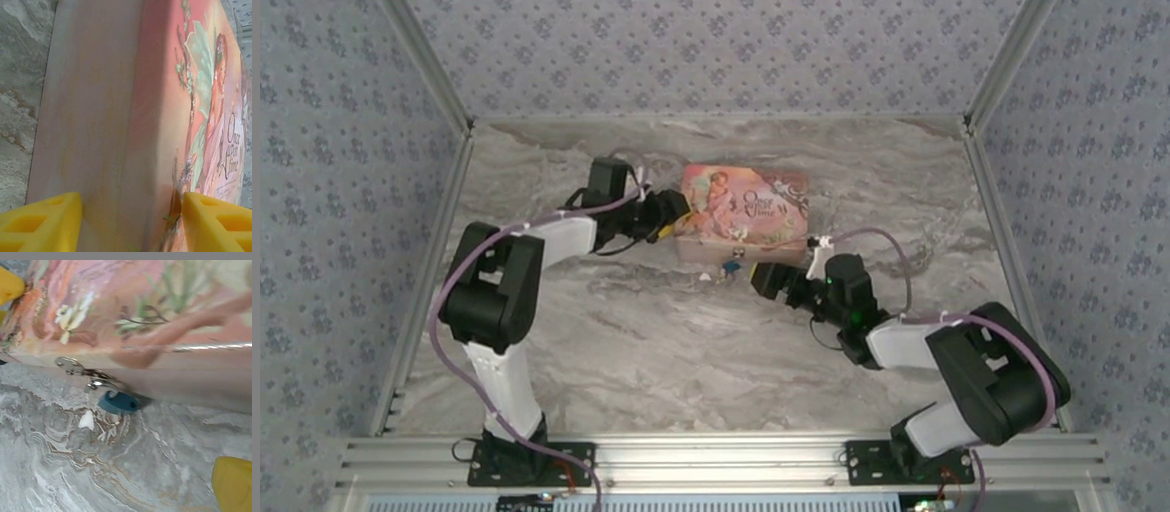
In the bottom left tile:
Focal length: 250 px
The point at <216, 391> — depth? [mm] Somewhere near 119 mm.
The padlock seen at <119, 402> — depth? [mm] Somewhere near 179 mm.
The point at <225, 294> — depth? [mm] Somewhere near 78 mm.
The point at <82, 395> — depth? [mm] Somewhere near 250 mm.
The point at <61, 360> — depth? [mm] Somewhere near 137 mm.
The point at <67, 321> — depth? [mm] Somewhere near 139 mm.
